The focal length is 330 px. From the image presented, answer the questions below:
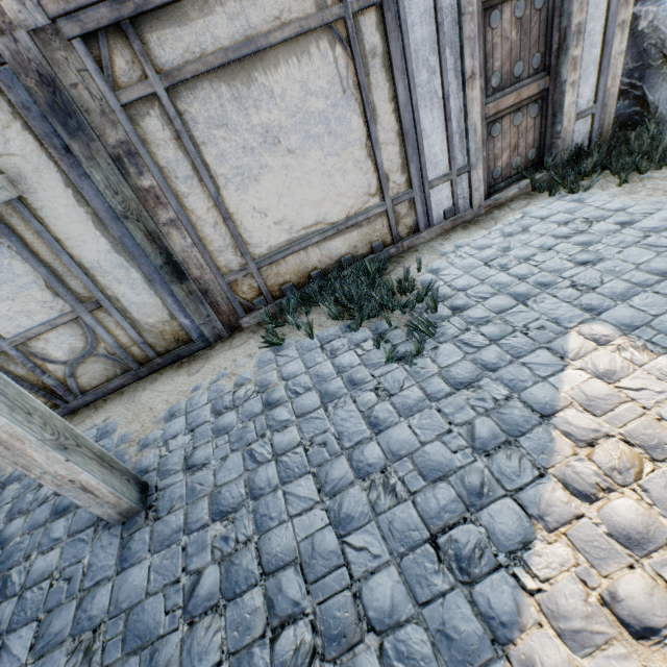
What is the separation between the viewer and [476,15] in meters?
3.33

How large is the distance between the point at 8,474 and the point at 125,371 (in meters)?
1.44

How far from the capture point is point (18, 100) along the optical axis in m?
2.53

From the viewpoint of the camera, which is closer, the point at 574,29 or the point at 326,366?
the point at 326,366

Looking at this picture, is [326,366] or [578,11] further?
[578,11]

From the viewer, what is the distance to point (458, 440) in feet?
7.32

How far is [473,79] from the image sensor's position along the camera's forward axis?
3574 mm

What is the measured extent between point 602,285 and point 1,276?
5.39m

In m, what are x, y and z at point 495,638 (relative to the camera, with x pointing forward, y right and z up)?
(1.49, 0.72, -1.36)

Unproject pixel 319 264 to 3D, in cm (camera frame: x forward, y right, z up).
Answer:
(412, -17, 86)

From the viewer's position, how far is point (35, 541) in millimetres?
2689

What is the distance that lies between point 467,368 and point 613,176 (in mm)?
3665

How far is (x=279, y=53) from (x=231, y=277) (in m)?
2.15

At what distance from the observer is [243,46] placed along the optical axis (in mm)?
2838

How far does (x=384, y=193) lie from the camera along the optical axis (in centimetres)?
391

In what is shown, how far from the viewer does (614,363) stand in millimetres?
2301

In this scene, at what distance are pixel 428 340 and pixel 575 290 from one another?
1341 mm

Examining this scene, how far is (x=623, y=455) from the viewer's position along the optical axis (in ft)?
6.12

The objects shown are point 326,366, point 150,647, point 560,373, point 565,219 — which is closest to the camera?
point 150,647

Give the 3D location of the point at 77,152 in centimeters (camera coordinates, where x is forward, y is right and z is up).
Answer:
(280, -215, 152)

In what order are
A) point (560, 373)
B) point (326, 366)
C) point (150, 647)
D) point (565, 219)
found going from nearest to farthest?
point (150, 647), point (560, 373), point (326, 366), point (565, 219)

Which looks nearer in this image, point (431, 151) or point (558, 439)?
point (558, 439)

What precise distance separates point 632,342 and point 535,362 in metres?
0.65
